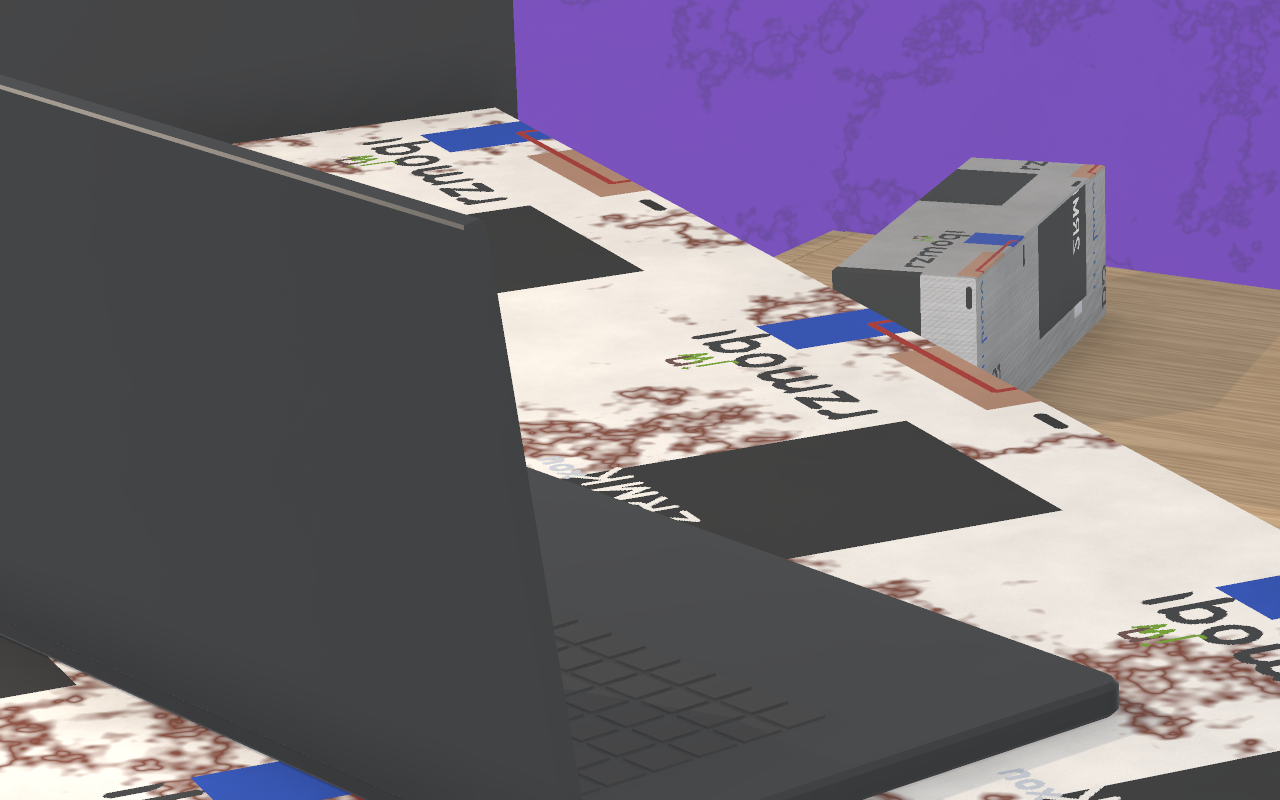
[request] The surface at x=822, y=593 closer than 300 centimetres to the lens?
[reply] yes
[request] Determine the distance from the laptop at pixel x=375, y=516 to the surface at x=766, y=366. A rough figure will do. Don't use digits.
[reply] fifty-five centimetres
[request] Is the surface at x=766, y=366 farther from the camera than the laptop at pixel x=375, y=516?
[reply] yes
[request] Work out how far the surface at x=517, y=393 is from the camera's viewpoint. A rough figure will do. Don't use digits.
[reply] two hundred fourteen centimetres
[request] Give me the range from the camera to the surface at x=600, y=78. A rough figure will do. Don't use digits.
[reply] four hundred four centimetres
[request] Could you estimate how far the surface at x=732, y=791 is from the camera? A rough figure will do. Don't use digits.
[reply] one hundred sixty-seven centimetres
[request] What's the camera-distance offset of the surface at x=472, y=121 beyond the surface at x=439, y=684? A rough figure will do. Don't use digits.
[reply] ninety-five centimetres
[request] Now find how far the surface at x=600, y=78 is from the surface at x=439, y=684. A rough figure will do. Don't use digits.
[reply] two hundred forty-two centimetres
